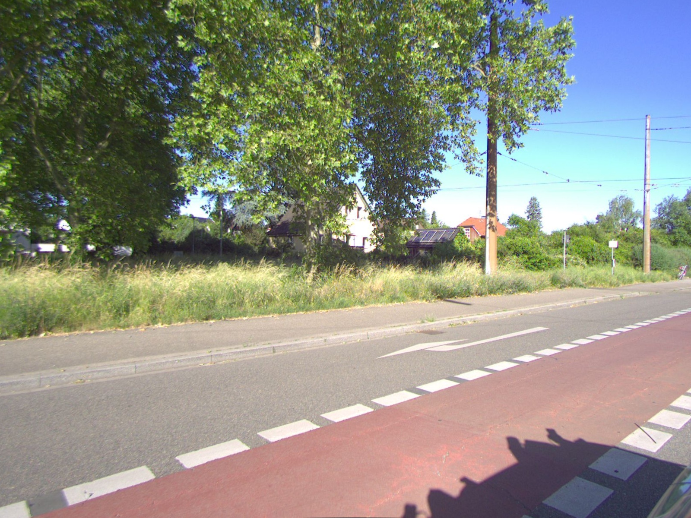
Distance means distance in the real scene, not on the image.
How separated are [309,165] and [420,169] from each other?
20.9 ft

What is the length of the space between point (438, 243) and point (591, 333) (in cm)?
2633

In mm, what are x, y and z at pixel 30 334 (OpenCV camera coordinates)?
(-5002, 1150, 6979)

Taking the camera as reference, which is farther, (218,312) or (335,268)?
(335,268)

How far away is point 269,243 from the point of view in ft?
150

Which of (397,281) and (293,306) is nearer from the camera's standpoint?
(293,306)

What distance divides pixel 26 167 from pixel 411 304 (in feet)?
69.9

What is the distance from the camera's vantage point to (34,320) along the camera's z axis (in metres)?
7.12

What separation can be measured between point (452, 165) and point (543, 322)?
5.63 metres

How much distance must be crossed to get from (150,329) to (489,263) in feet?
45.6

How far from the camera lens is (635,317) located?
10606 mm

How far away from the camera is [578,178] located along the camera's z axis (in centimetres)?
2193

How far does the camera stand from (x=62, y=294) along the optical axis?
7.82 metres

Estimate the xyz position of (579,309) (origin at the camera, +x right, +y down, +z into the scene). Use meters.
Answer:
(6.83, 1.42, 12.33)

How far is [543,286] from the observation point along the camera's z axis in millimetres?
17162

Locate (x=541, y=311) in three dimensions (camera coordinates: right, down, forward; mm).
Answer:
(5424, 1405, 11706)

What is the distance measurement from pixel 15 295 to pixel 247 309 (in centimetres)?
405

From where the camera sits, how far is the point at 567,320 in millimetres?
10332

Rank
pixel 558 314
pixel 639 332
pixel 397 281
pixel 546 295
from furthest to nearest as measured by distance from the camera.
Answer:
1. pixel 546 295
2. pixel 397 281
3. pixel 558 314
4. pixel 639 332

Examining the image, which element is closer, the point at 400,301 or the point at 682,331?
the point at 682,331

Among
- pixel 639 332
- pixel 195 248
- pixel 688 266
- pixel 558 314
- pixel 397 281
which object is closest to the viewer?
pixel 639 332

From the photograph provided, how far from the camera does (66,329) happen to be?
735 cm

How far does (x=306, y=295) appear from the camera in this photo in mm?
10231
